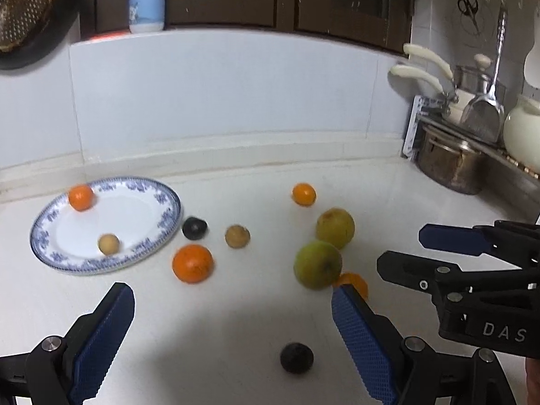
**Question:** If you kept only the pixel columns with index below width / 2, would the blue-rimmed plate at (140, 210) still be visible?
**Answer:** Yes.

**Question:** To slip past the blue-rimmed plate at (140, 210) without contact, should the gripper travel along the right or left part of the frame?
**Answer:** Right.

